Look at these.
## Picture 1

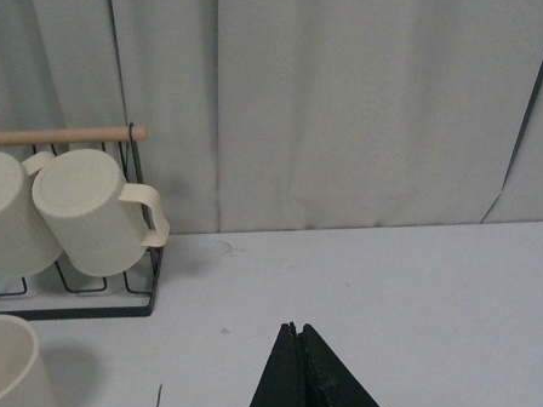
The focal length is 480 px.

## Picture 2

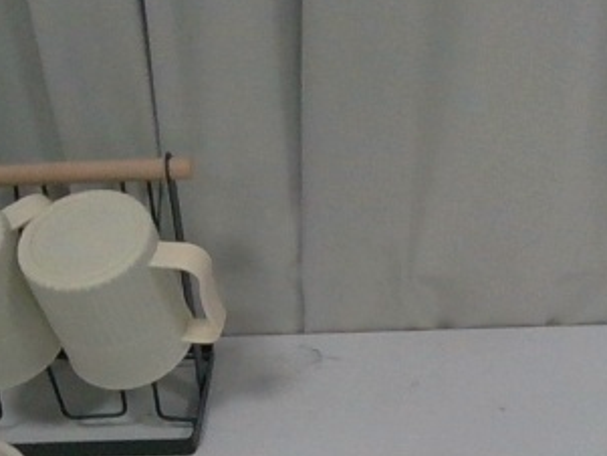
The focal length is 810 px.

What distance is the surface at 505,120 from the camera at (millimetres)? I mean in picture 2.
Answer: About 552mm from the camera.
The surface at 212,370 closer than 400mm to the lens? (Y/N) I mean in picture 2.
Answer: N
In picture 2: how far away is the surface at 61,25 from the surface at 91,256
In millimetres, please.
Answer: Straight line: 163mm.
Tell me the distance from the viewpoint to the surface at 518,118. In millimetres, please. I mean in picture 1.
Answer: 537mm from the camera.
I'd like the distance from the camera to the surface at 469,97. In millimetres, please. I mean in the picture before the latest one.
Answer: Its depth is about 523mm.
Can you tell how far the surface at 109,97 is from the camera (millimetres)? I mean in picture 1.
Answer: It's roughly 481mm from the lens.
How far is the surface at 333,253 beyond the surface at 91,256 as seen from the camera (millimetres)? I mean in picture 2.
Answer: Looks like 169mm.
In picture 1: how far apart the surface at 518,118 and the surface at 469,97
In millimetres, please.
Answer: They're about 62mm apart.
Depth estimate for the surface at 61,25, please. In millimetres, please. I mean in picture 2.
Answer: Somewhere near 515mm.
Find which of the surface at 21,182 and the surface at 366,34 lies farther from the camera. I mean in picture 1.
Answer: The surface at 366,34 is further.
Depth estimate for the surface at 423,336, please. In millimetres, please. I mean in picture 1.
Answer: I'd estimate 471mm.
